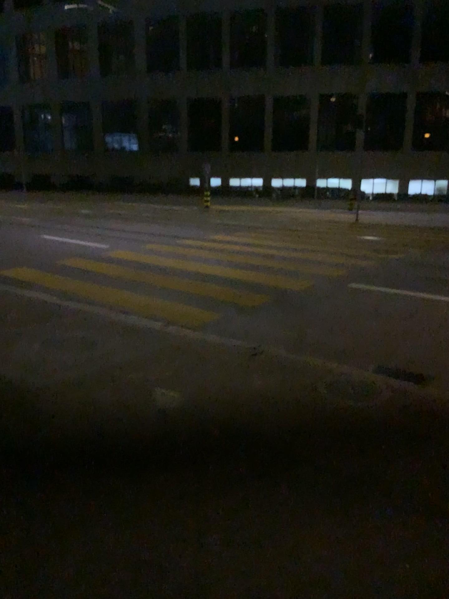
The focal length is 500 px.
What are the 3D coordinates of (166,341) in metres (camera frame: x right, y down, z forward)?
(-0.53, 0.45, 4.66)

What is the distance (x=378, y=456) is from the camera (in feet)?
8.89

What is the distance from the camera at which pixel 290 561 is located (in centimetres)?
198

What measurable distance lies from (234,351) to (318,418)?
4.58 feet

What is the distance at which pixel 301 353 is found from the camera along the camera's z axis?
4410 millimetres

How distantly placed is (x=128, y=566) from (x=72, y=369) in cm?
225

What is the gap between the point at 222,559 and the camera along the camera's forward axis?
199 cm

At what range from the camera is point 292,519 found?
7.26 ft

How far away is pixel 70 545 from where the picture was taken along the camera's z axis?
2.06 m

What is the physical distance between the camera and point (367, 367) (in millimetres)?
4066

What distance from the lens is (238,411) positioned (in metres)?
3.29

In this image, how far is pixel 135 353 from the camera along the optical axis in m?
4.37

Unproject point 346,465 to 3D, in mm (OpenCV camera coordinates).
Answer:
(640, 901, 2625)

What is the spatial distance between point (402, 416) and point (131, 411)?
5.69 ft

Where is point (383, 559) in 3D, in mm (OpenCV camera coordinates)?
(630, 1048, 1980)
